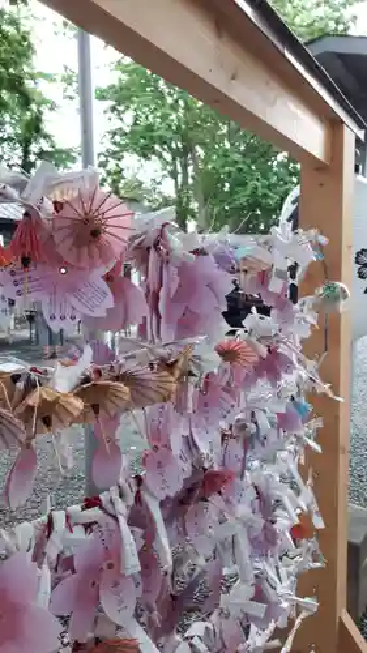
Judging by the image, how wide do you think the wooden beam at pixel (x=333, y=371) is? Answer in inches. Probably around 3.2 inches.
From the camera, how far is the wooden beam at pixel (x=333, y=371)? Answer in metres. The camera is 2.097 metres from the wooden beam at pixel (x=333, y=371).
